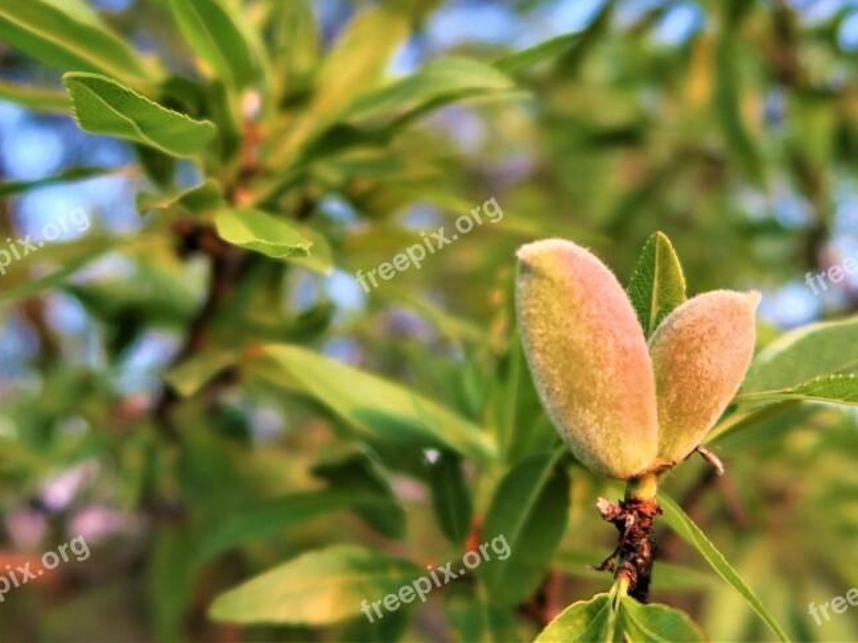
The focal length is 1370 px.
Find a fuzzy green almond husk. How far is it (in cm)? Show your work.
Position in the image: (588, 355)
Opposite edges: (545, 242), (630, 474)
Span in pixels = sqrt((630 - 545)^2 + (474 - 242)^2) = 247 px
Physical span: about 3.8 cm
Distance = focal length * physical span / span in pixels = 1370 * 3.8 / 247 = 21.1 cm
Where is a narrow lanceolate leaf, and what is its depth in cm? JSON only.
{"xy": [857, 346], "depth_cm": 24.3}
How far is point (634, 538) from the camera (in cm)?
21.7
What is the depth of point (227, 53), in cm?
29.0
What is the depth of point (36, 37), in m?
0.27
